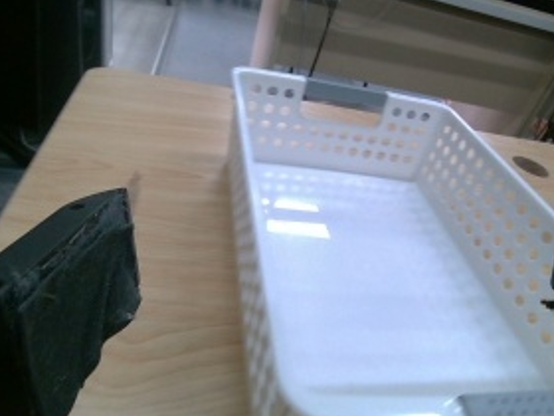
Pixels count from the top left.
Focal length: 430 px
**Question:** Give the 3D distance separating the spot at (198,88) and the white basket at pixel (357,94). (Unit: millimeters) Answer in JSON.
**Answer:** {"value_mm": 208}

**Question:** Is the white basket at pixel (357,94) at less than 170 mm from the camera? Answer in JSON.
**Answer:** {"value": false}

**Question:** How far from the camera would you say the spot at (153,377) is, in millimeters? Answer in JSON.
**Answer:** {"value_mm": 223}

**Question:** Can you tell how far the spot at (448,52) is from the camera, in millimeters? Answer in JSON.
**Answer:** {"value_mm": 1630}

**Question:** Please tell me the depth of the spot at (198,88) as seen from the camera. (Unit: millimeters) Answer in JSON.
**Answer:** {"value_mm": 504}

